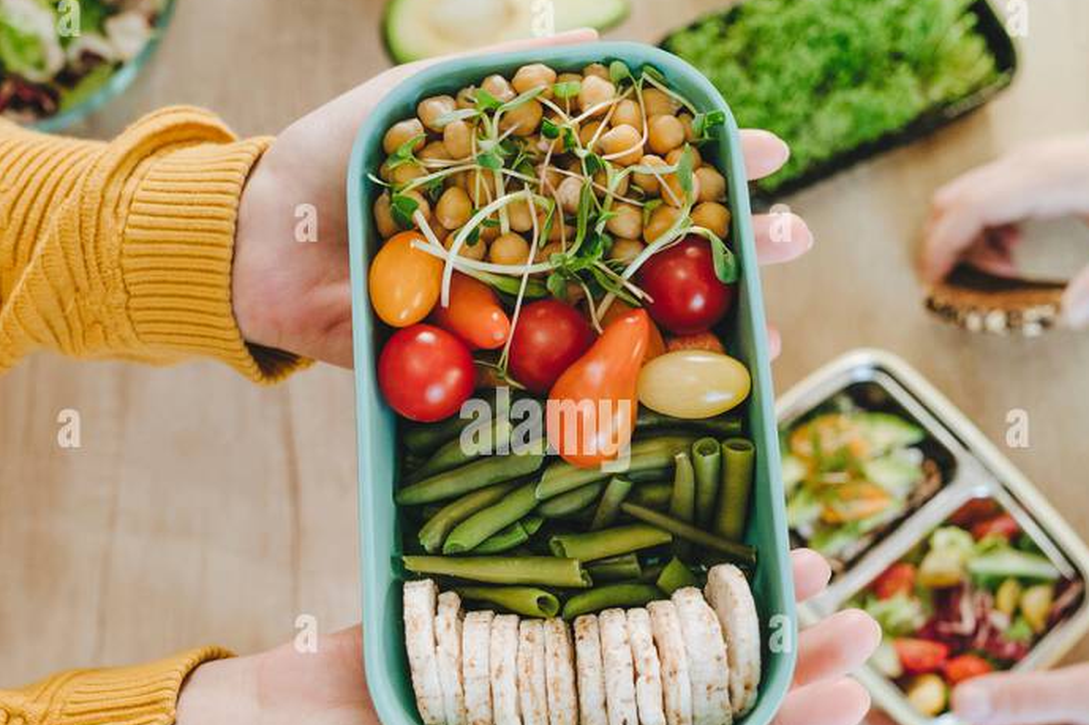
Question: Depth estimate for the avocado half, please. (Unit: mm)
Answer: 622 mm

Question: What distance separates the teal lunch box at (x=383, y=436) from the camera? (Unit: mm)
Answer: 454 mm

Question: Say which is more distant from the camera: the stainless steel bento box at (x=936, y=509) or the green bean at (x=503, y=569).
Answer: The stainless steel bento box

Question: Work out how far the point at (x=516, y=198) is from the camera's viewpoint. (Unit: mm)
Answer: 440 mm

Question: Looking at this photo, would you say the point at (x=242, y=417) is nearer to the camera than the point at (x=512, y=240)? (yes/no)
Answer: No

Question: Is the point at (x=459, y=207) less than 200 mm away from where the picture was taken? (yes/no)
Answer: No

